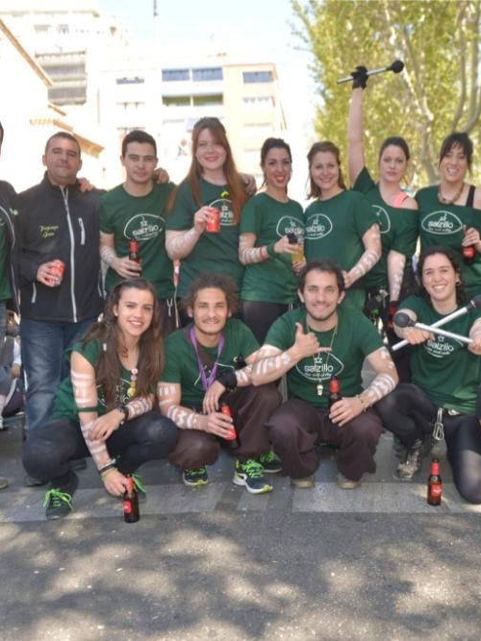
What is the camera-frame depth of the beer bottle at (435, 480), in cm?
400.4
